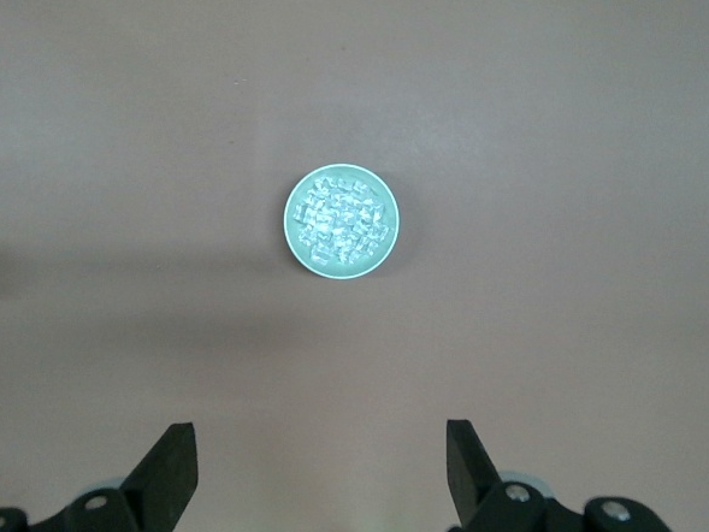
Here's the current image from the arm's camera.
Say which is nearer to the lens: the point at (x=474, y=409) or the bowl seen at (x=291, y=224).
The bowl seen at (x=291, y=224).
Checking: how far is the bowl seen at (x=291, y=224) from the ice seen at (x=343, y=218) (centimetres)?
Around 6.4 cm.
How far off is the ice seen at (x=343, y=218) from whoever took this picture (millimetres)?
Around 573 mm.
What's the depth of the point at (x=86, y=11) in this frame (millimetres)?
Around 539 mm.
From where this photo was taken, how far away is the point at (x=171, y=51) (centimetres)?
Around 55.1 cm.
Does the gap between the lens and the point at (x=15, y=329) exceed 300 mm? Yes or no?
Yes.
